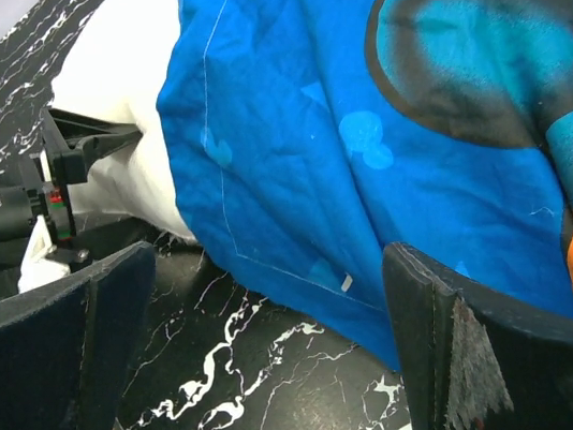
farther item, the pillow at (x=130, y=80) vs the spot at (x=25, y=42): The spot at (x=25, y=42)
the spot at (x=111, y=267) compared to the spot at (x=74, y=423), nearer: The spot at (x=74, y=423)
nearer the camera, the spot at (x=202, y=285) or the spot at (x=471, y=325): The spot at (x=471, y=325)
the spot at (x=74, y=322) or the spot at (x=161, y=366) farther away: The spot at (x=161, y=366)
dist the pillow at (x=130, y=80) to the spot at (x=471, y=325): 29.7 centimeters
